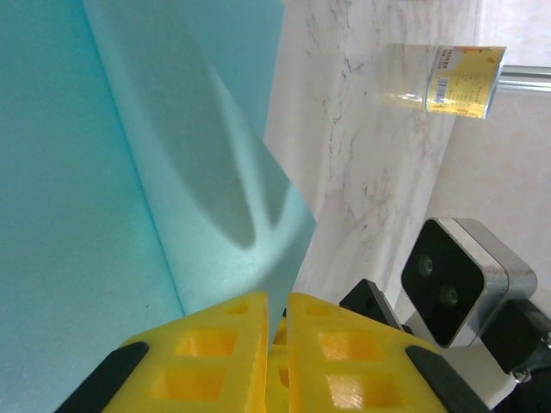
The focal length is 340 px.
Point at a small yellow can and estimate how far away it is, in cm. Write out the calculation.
Pixel: (466, 72)
Edges: (459, 114), (469, 46)
Size in pixels = √((469 - 459)² + (114 - 46)²) = 69 px
Actual size ≈ 7.0 cm
Depth = focal length × actual size / size in pixels = 340 × 7.0 / 69 = 34.5 cm
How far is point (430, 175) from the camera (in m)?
0.577
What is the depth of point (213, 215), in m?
0.103
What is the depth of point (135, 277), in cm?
9.9
